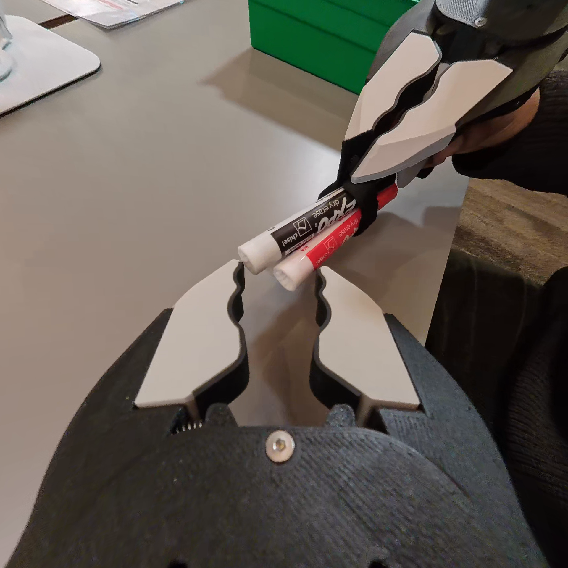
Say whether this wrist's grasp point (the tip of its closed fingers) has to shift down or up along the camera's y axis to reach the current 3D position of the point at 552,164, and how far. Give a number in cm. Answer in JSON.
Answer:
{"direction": "up", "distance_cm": 10.1}

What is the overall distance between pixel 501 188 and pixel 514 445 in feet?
6.04

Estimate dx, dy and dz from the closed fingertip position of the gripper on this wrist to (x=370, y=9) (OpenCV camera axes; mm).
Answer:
(100, -303, 127)

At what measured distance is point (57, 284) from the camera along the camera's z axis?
183mm

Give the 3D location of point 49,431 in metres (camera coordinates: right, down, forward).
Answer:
(-0.143, 0.090, 0.145)

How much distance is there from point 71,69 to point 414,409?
18.32 inches

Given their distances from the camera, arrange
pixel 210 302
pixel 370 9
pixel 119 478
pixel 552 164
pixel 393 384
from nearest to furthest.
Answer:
1. pixel 119 478
2. pixel 393 384
3. pixel 210 302
4. pixel 552 164
5. pixel 370 9

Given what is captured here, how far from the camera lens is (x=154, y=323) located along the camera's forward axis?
0.282 feet

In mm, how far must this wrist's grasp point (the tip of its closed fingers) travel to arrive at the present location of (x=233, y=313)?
54

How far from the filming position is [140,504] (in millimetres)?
42

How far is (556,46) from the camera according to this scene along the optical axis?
0.400 feet

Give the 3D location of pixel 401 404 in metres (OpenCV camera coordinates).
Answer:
(0.030, 0.031, 0.062)

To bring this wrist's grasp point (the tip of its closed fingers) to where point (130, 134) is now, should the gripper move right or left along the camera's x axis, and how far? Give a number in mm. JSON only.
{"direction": "left", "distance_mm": 166}

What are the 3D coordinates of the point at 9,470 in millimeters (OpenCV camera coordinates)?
(-156, 106, 136)

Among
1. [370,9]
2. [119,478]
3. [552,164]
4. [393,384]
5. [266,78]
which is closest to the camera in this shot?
[119,478]

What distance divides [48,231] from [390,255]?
30.6 centimetres

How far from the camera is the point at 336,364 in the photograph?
0.07 meters

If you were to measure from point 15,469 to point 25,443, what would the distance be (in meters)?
0.01

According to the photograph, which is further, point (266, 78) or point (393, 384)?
point (266, 78)

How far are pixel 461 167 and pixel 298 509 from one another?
1.025ft

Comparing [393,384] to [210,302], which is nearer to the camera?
[393,384]

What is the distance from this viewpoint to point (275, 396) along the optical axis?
0.17 metres

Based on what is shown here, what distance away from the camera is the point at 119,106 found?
10.84 inches

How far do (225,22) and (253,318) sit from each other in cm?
50.5

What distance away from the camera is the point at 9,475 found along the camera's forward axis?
5.31 inches

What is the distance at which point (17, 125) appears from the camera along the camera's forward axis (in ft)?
0.80

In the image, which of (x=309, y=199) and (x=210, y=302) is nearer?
(x=210, y=302)
